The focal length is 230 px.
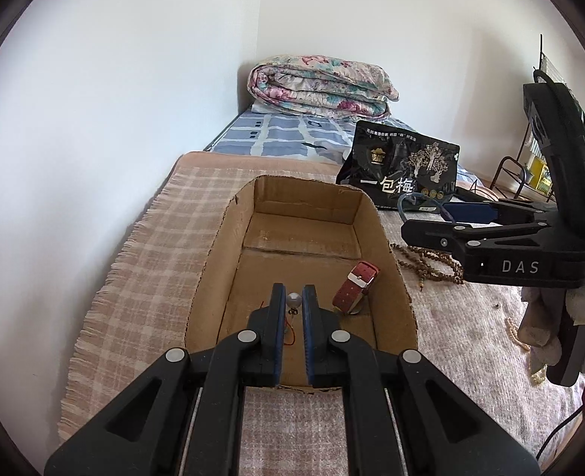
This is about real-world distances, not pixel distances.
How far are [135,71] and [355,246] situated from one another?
1.420 ft

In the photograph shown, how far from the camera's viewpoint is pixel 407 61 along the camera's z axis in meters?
1.119

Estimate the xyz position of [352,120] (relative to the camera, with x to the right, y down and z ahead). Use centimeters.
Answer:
(30.2, -58.4, 102.1)

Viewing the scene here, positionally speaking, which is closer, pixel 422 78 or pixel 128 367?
pixel 128 367

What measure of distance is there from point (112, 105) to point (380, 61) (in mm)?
1616

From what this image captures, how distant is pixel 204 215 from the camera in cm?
34.2

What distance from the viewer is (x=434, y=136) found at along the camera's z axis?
148.8cm

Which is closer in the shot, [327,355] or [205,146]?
[327,355]

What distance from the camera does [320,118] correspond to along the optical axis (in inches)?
39.09

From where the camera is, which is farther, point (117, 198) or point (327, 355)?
point (117, 198)

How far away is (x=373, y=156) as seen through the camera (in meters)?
0.345

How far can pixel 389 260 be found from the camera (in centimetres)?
22.5

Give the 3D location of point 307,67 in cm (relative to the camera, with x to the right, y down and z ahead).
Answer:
(6.8, -75.4, 82.6)

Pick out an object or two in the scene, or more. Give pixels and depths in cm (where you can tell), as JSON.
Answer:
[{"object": "pearl strand", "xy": [516, 333]}, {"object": "red-strap watch", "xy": [356, 286], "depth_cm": 19.9}, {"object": "silver bead earring", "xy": [293, 300], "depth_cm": 14.6}, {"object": "folded floral quilt", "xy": [321, 87], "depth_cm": 92.0}, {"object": "brown bead necklace", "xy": [430, 264]}, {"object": "black snack bag", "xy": [399, 168], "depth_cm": 35.8}]

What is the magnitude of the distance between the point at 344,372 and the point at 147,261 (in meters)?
0.282

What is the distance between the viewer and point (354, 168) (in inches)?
13.73

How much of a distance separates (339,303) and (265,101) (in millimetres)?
1025

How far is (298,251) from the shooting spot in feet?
0.965
